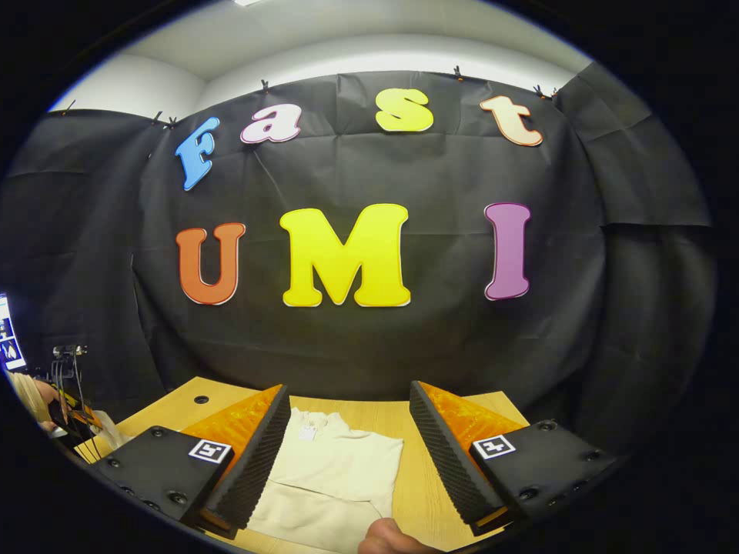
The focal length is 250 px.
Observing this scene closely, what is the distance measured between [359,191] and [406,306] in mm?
399

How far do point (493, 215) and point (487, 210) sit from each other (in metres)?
0.024

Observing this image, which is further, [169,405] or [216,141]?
[216,141]

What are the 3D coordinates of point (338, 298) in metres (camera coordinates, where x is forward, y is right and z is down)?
(0.694, -0.088, 0.068)

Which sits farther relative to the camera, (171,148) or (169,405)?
(171,148)

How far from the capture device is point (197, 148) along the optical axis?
2.203 feet

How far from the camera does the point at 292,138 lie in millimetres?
674

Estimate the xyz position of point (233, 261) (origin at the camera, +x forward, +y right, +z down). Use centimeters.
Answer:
(69.8, -43.0, -5.7)

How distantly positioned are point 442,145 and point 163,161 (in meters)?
1.114

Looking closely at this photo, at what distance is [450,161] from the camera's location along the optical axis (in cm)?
65.1

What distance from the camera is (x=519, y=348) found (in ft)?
2.207

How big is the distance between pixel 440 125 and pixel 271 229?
67.4 cm

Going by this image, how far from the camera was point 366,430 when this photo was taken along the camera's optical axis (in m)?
0.540

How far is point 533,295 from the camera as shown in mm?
654

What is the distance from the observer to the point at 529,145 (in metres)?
0.600

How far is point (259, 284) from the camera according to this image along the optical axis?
2.301ft

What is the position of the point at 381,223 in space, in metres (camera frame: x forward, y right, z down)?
(0.673, 0.035, -0.169)

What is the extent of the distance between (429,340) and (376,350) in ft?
0.529

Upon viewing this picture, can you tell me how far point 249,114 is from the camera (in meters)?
0.660

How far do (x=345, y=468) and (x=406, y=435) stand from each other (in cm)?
20.8
